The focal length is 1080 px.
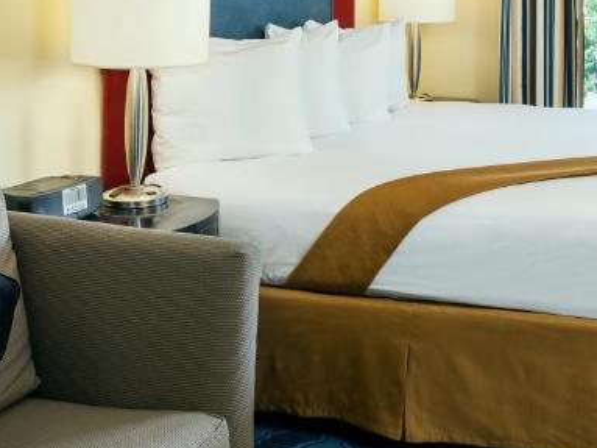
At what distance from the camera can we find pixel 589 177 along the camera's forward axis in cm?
311

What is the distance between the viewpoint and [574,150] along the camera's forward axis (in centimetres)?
360

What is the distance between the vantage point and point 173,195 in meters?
3.36

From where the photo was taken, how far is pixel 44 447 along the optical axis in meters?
2.13

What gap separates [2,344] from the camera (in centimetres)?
220

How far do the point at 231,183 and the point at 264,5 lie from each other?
129 cm

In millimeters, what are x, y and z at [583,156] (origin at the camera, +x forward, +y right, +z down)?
(3392, 912, -211)

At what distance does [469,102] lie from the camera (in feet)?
16.9

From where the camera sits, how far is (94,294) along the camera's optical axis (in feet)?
7.90

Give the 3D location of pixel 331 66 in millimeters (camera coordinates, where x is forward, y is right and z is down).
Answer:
(4154, 124, -602)

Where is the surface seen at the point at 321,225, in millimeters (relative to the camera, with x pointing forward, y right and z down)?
(3121, 70, 3)

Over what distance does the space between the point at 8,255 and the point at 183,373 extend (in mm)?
456

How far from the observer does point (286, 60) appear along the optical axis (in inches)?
149

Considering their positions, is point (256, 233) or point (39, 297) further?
point (256, 233)

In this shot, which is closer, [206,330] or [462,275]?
[206,330]

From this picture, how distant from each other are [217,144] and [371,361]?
93 centimetres

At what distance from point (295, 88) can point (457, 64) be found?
2209mm

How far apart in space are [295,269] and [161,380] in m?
0.91

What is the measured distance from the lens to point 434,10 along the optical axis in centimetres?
519

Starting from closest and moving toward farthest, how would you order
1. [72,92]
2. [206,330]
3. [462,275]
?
[206,330] → [462,275] → [72,92]

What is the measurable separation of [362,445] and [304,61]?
153cm

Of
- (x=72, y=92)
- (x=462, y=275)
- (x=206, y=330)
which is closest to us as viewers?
(x=206, y=330)

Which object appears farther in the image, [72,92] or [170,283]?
[72,92]
